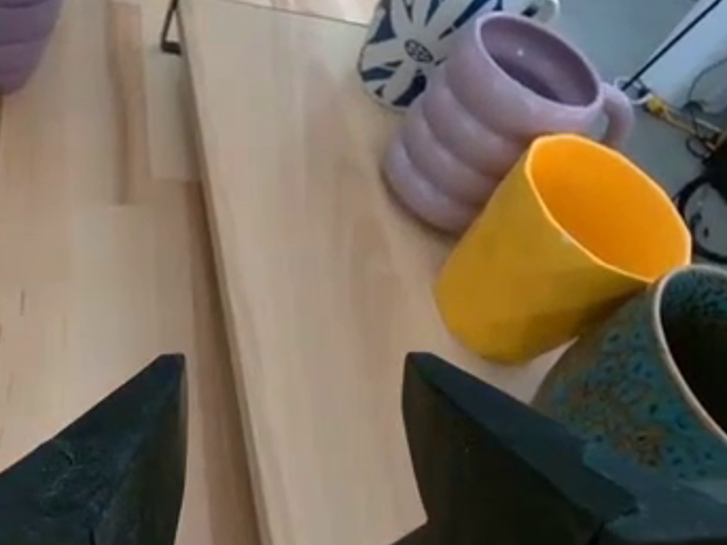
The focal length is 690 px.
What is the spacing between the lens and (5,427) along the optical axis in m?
0.296

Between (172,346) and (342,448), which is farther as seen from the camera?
(172,346)

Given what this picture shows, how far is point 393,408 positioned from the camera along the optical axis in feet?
1.133

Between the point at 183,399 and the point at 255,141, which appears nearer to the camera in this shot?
the point at 183,399

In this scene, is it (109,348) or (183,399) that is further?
(109,348)

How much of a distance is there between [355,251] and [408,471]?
0.124 m

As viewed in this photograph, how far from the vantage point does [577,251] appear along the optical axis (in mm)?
318

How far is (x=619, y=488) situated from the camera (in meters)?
0.069

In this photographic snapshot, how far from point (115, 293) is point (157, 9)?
0.267 m

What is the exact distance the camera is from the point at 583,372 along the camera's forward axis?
30.9cm

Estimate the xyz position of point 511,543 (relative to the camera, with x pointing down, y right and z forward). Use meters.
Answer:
(0.030, 0.016, 0.079)

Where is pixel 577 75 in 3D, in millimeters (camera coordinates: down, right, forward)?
(-107, 113, 397)

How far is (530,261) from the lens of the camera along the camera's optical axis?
33.5 centimetres

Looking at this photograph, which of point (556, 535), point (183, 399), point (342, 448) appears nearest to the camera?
point (556, 535)

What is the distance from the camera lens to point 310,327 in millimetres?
350

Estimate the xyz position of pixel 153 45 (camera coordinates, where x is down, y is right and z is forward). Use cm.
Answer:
(-16.9, -15.6, 49.0)

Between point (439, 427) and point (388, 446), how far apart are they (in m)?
0.244

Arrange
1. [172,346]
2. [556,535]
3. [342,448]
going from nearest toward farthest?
[556,535] → [342,448] → [172,346]

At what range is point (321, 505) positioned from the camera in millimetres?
301

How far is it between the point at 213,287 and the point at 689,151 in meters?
2.497

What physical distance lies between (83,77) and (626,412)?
37.8 centimetres

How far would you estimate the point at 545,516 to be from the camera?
73mm

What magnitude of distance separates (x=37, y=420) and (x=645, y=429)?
25.9cm
